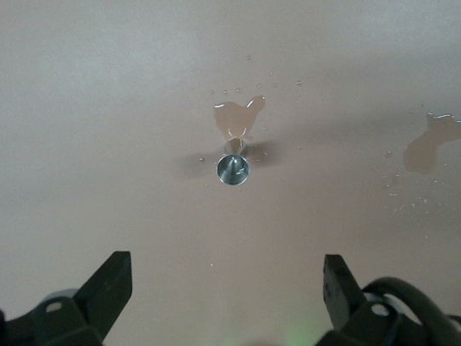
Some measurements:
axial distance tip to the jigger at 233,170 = 32.0 centimetres
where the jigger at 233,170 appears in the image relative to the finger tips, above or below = above
